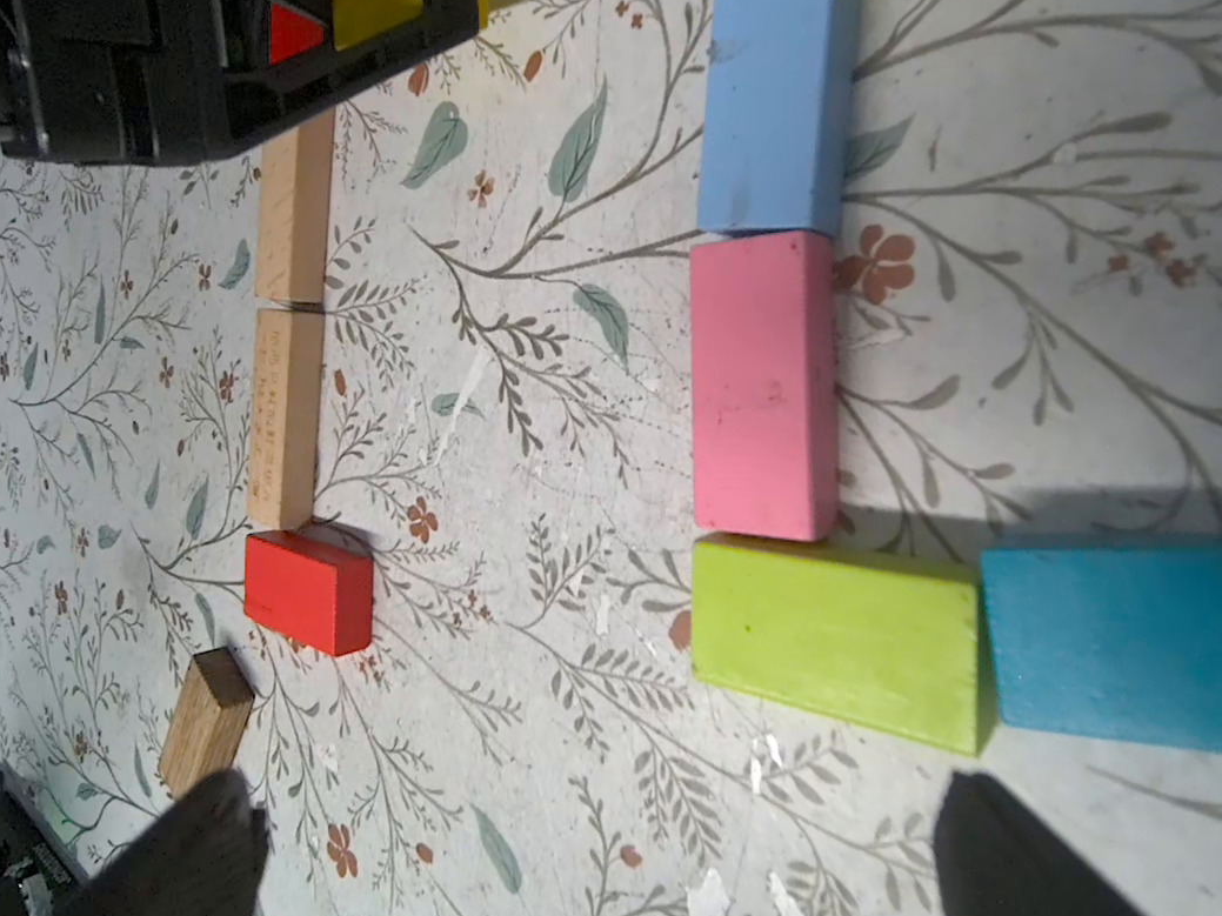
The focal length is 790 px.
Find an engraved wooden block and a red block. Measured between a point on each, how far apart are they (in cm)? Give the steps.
Engraved wooden block: at (289, 332), depth ≈ 28.7 cm
Red block: at (305, 576), depth ≈ 27.7 cm
Difference in the image plane ≈ 8.1 cm
Depth difference = 28.7 - 27.7 = 1.0 cm
Straight-line distance = √(difference in the image plane² + depth difference²) = √(8.1² + 1.0²) = 8.2 cm
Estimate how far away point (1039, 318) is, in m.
0.15
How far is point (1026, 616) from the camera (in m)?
0.14
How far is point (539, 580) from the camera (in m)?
0.23
